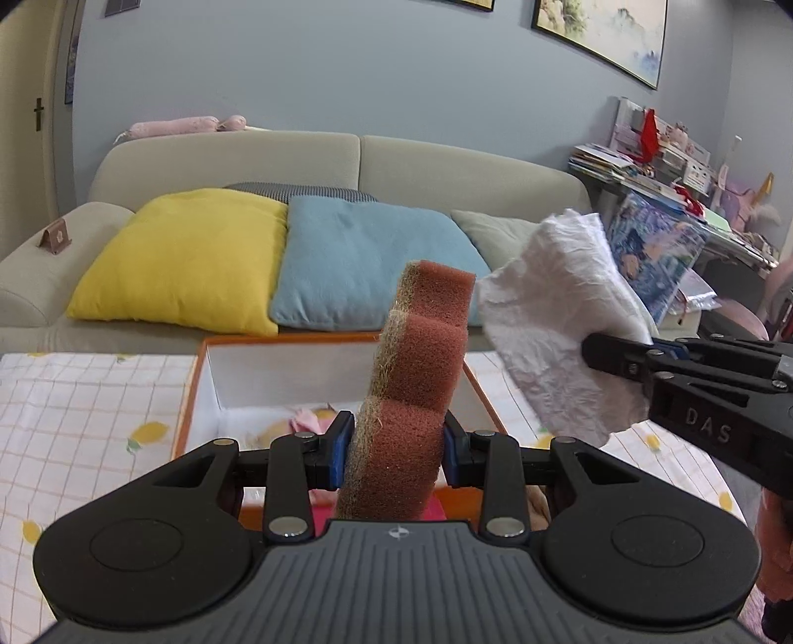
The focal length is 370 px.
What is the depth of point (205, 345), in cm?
38.0
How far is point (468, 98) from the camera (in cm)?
122.6
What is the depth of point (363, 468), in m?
0.121
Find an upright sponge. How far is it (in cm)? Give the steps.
Pixel: (421, 367)
Opposite edges: (369, 386), (449, 405)
Apparent size = √((449 − 369)² + (405 − 386)²) = 82 px
Real size ≈ 2.9 cm
Depth = focal length × real size / apparent size = 370 × 2.9 / 82 = 13.1 cm
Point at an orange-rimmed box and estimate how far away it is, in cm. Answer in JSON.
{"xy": [195, 392], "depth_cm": 32.4}
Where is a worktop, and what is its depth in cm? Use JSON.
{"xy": [89, 396], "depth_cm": 39.5}
